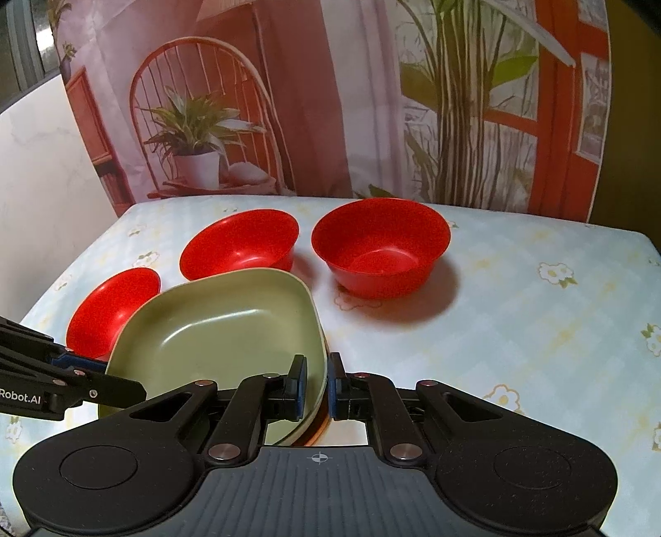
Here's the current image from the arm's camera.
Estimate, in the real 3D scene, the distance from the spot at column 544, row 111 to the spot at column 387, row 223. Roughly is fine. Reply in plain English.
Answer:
About 28 cm, straight-line.
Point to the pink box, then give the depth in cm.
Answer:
This image doesn't seem to have a pink box in it.
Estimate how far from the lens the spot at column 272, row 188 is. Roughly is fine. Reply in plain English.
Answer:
The depth is 57 cm.
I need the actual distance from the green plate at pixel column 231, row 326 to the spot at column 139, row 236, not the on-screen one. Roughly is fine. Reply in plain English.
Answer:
Just about 37 cm.
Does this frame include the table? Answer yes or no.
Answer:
yes
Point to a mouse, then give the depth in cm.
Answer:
No mouse in view, so I can't say.
